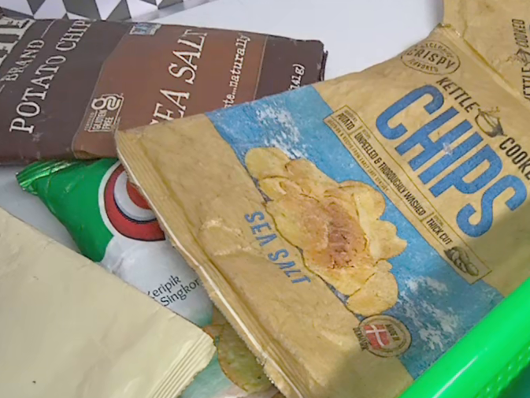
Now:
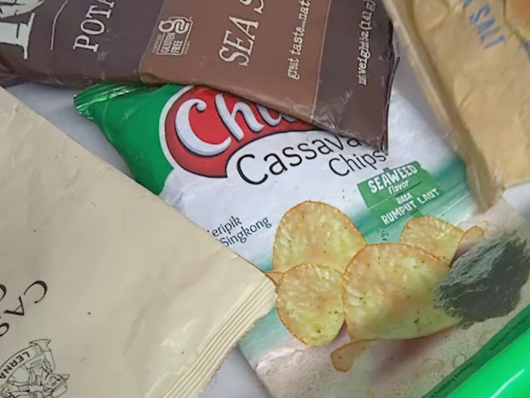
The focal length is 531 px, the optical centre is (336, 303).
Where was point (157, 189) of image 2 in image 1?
[98, 256]
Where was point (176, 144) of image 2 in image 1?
[115, 212]
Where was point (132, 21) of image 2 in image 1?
[66, 101]
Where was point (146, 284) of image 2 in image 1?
[87, 349]
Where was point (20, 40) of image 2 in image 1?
out of view
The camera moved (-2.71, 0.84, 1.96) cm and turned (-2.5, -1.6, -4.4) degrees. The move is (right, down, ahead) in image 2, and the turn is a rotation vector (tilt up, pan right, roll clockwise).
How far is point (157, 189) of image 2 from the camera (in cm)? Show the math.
In image 1: (98, 256)
Lens distortion: small, but non-square pixels can throw off triangulation
Depth ~ 27.1 cm
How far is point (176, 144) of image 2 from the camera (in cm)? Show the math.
In image 1: (115, 212)
Lens distortion: small, but non-square pixels can throw off triangulation
Depth ~ 27.6 cm
